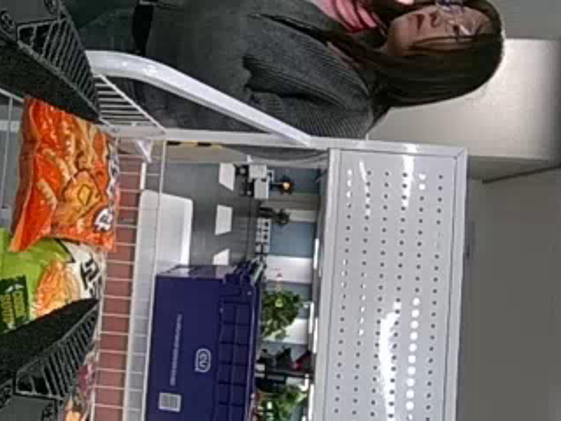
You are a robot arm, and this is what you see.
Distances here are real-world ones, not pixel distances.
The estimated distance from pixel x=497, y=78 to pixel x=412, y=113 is 0.5 metres.
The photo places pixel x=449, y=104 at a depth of 2.2 metres.
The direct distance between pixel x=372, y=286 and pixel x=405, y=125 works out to 1.8 metres.
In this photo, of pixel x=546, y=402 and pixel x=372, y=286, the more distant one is pixel x=546, y=402.
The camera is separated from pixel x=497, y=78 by 2.2 metres.
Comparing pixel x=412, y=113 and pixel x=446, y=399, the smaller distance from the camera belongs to pixel x=446, y=399.
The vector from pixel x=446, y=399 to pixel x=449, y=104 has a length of 2.0 metres.
